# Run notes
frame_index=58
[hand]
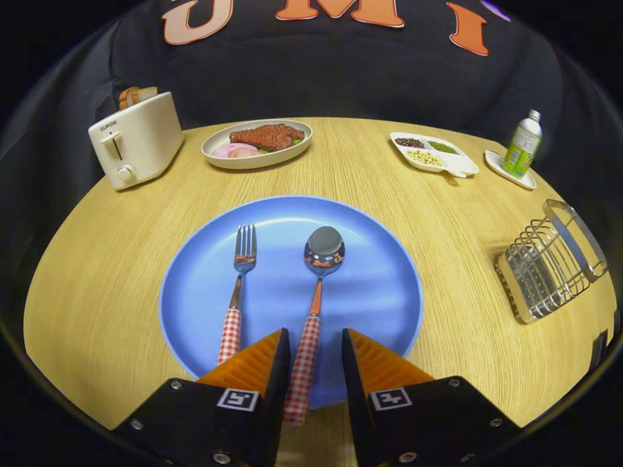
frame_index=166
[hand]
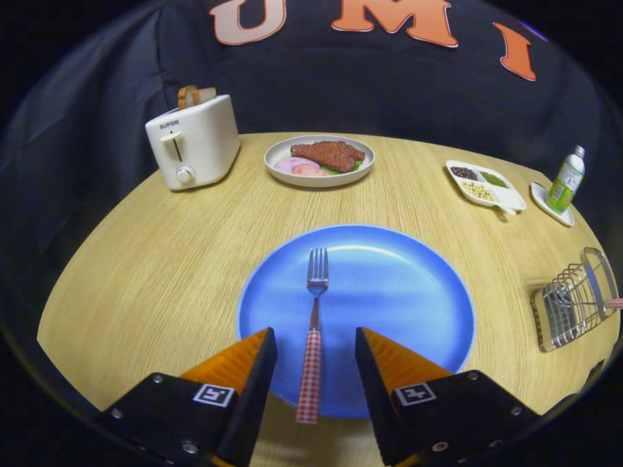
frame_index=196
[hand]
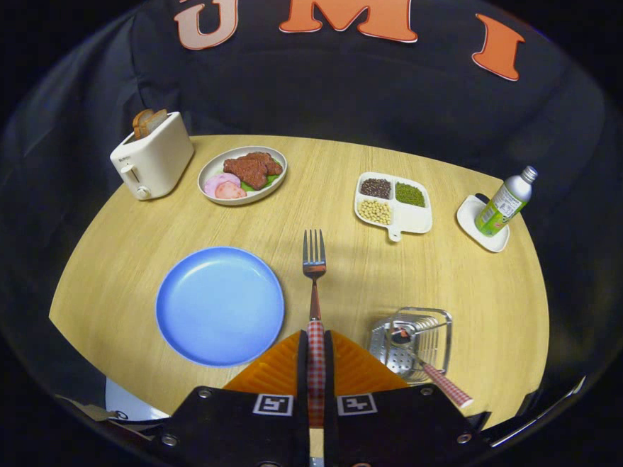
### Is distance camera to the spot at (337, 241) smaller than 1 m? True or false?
true

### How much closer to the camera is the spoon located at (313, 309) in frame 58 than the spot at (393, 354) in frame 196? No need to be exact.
0.09 m

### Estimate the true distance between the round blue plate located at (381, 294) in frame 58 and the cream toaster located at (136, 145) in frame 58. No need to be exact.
0.41 m

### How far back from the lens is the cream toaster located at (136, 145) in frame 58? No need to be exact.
0.27 m

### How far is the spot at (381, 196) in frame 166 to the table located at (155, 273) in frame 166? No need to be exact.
0.33 m

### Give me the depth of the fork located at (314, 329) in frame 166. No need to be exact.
0.15 m

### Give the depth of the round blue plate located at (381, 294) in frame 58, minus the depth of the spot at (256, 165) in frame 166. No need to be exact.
-0.26 m

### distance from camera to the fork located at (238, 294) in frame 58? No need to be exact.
0.17 m

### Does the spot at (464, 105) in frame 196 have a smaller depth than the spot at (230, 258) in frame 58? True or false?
false

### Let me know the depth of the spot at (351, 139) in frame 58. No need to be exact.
0.42 m

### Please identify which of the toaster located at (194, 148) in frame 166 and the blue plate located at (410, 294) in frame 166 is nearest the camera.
the blue plate

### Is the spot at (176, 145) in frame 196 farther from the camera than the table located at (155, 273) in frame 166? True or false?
true

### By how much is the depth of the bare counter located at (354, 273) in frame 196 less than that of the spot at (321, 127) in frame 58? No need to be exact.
0.13 m

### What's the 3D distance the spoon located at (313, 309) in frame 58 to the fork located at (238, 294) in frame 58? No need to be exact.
0.06 m

